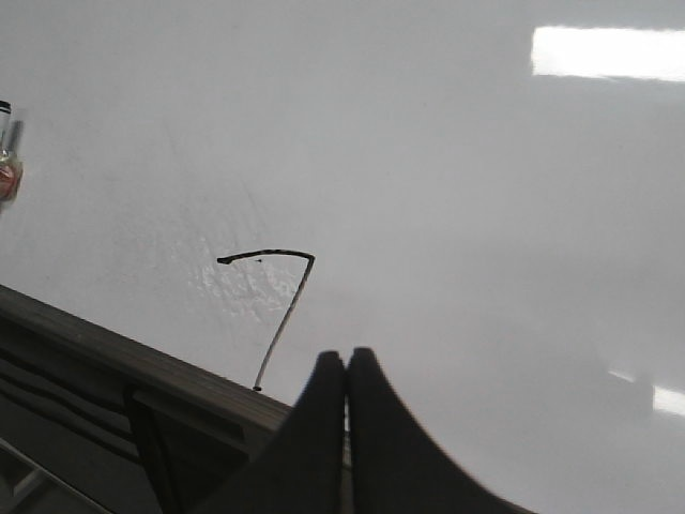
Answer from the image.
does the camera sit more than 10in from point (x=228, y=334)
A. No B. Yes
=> B
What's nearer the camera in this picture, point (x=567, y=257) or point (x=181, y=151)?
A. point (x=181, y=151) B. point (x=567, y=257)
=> B
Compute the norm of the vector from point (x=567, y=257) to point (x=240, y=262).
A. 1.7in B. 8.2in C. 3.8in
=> B
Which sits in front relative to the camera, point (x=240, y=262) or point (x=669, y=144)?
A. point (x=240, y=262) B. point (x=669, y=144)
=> B
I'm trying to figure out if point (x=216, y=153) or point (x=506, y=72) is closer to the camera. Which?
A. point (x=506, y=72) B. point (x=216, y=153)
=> A
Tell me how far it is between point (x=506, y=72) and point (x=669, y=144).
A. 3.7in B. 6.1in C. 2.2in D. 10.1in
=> A
